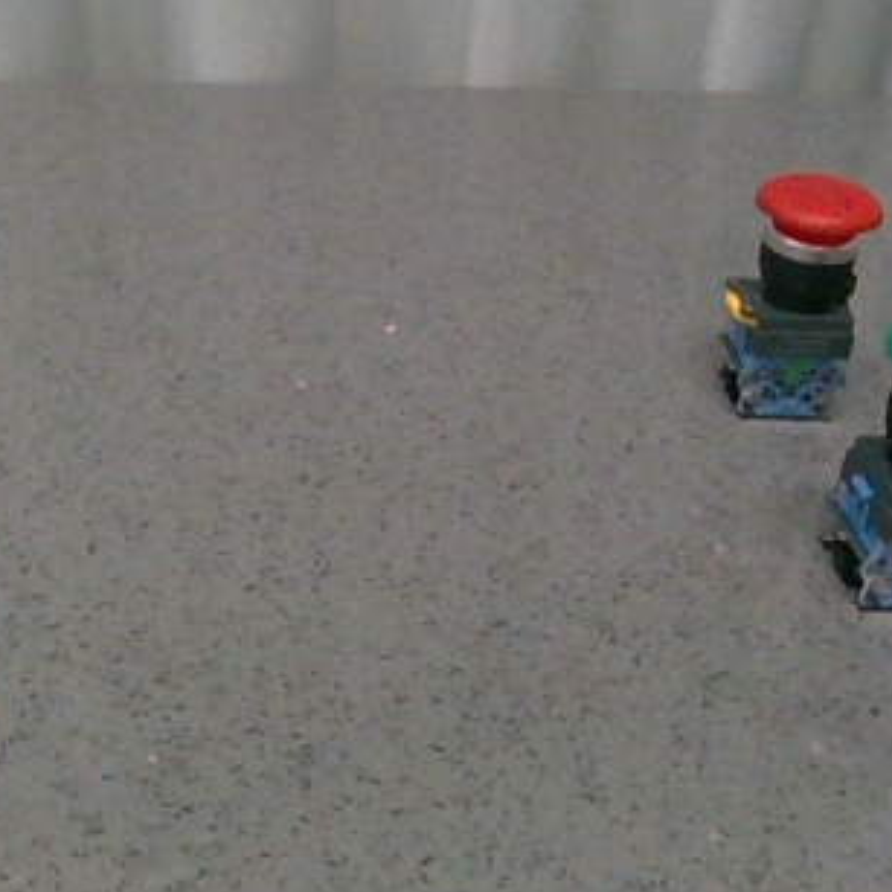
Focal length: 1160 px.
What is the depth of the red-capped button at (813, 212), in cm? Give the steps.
Actual size ≈ 3.5 cm
Edges: (765, 212), (881, 212)
Size in pixels = 881 - 765 = 116 px
Depth = focal length * actual size / size in pixels = 1160 * 3.5 / 116 = 35.0 cm
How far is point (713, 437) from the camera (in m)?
0.378
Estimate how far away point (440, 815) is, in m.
0.252
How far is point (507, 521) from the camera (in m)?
0.339
